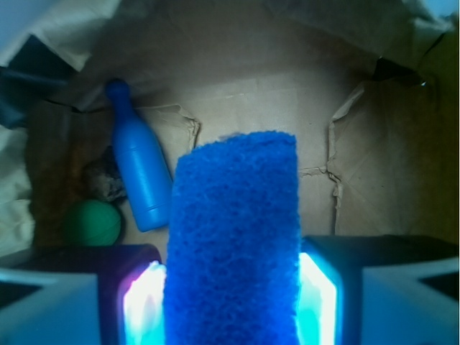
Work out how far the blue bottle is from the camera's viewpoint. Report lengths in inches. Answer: 6
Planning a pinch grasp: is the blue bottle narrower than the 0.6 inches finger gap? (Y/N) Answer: N
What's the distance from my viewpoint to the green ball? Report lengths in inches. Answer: 6
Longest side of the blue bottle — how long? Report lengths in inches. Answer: 4
